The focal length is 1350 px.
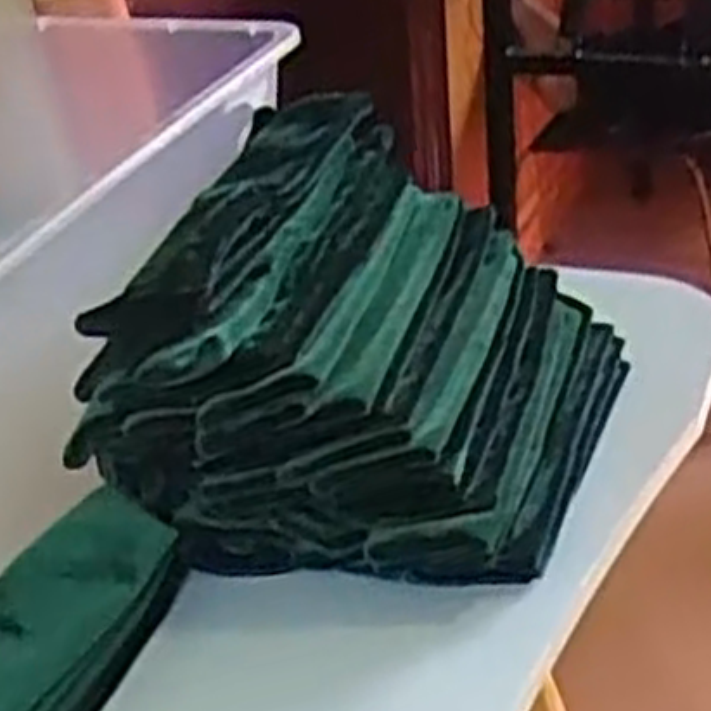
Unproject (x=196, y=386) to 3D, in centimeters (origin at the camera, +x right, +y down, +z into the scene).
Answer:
(-5.7, 1.1, 47.9)

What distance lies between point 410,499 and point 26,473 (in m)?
0.197

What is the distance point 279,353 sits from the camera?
477 mm

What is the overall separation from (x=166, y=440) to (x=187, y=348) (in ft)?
0.150

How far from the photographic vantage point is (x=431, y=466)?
1.563 feet

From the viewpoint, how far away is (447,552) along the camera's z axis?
1.594ft

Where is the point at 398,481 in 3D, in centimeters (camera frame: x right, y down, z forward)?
(1.5, 4.5, 48.0)

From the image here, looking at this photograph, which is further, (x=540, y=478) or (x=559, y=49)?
(x=559, y=49)

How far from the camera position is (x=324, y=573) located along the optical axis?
511 mm

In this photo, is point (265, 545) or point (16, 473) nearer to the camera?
point (265, 545)

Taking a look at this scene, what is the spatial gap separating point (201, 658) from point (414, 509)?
9.4cm

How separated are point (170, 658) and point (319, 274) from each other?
6.10 inches

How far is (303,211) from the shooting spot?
0.547 m

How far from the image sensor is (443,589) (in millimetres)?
498

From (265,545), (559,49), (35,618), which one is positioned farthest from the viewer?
(559,49)

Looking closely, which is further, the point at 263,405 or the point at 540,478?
the point at 540,478

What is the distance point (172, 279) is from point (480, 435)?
0.129 metres

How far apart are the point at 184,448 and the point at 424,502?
0.093 meters

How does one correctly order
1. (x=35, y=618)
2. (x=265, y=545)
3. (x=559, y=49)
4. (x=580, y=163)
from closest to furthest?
(x=35, y=618), (x=265, y=545), (x=559, y=49), (x=580, y=163)

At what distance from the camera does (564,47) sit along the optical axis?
168.1 cm

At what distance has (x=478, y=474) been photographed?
1.622 ft

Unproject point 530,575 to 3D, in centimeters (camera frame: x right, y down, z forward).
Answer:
(6.4, 8.1, 49.6)

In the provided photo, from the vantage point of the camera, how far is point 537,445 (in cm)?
53.1
